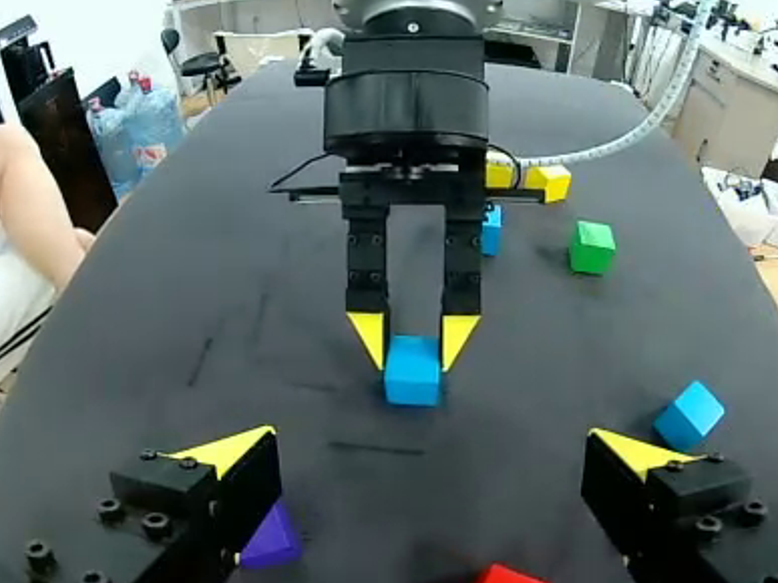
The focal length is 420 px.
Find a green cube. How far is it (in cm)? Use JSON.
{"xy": [596, 242], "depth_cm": 31.4}
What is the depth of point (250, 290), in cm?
30.0
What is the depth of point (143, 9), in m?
1.68
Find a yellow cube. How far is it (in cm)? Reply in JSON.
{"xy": [555, 179], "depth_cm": 37.7}
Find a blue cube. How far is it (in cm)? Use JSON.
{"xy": [413, 372], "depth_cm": 22.9}
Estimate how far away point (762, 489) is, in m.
0.20
